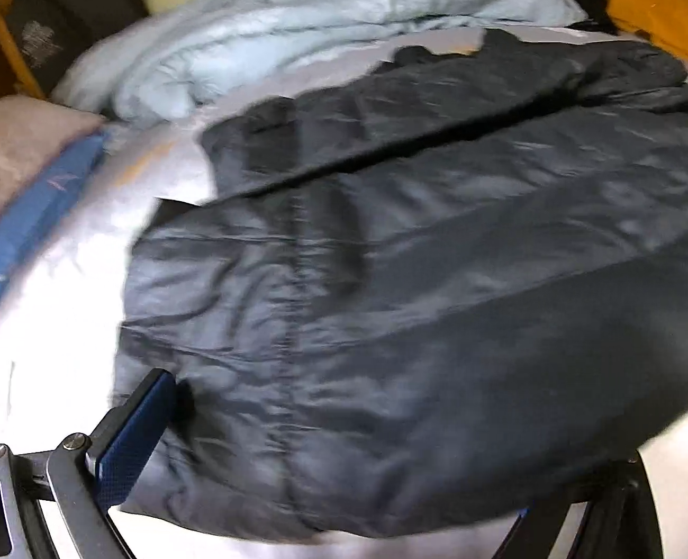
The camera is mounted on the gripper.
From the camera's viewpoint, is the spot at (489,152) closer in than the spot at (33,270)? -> Yes.
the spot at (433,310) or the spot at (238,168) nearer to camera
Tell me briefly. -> Going with the spot at (433,310).
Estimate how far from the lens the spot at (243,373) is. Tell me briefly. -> 11 centimetres from the camera.
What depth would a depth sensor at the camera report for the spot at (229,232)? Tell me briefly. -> Depth: 14 centimetres.
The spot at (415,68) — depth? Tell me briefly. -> About 26 centimetres from the camera.
